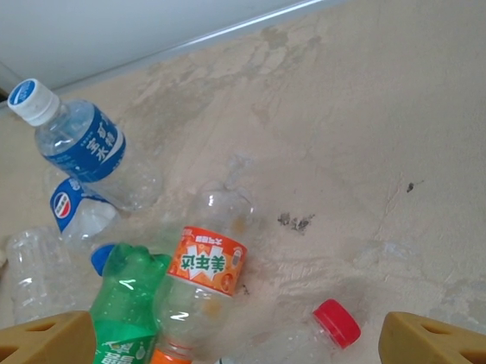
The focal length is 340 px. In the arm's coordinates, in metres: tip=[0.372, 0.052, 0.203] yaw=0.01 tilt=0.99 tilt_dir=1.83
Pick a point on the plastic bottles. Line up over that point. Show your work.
Plastic bottles: at (206, 266)
Where the gripper would land: (329, 361)
Error right in the image: about -0.076 m
Error up in the image: about 0.064 m
Image right, in the arm's axes = (cos(yaw), sin(yaw)) = (cos(0.01), sin(0.01)) = (1.000, 0.010)
Image up, in the arm's axes = (-sin(yaw), cos(yaw)) = (-0.010, 1.000)
Move = error right * image right + error up * image up = -0.076 * (1.000, 0.010) + 0.064 * (-0.010, 1.000) = (-0.077, 0.063) m
Target = tip + move = (0.372, 0.052) + (-0.077, 0.063) = (0.295, 0.115) m
Distance to move = sqrt((-0.077)^2 + 0.063^2) = 0.099 m
Lined up already (within 0.02 m)? 0.099 >= 0.02, so no
